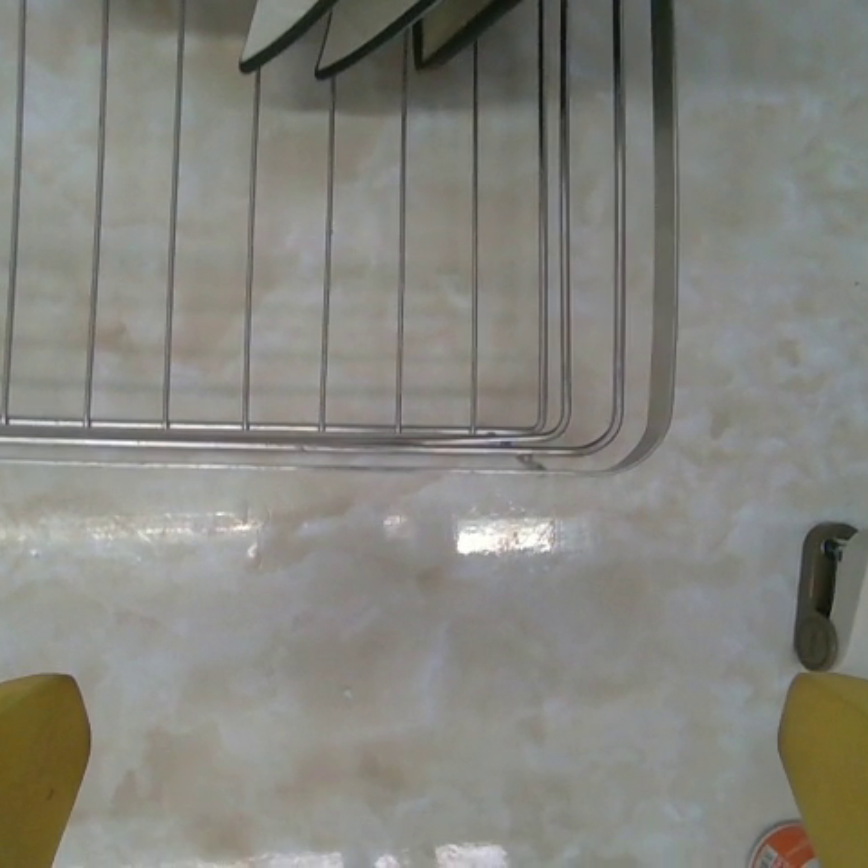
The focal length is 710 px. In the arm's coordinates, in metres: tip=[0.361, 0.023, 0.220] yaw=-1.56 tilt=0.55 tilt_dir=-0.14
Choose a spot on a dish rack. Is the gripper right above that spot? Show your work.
Dish rack: at (134, 252)
Spot straight below the gripper: (387, 570)
Gap right in the picture: about -0.107 m
Gap up in the picture: about 0.134 m
Picture right, in the arm's axes = (cos(yaw), sin(yaw)) = (cos(-1.56), sin(-1.56)) = (0.011, -1.000)
Picture up, in the arm's axes = (-sin(yaw), cos(yaw)) = (1.000, 0.011)
Move = gap right * picture right + gap up * picture up = -0.107 * (0.011, -1.000) + 0.134 * (1.000, 0.011) = (0.133, 0.108) m
Goal = tip + move = (0.361, 0.023) + (0.133, 0.108) = (0.494, 0.131) m
Length of the move = sqrt(0.133^2 + 0.108^2) = 0.171 m
Lined up (within 0.02 m)? 0.171 >= 0.02, so no
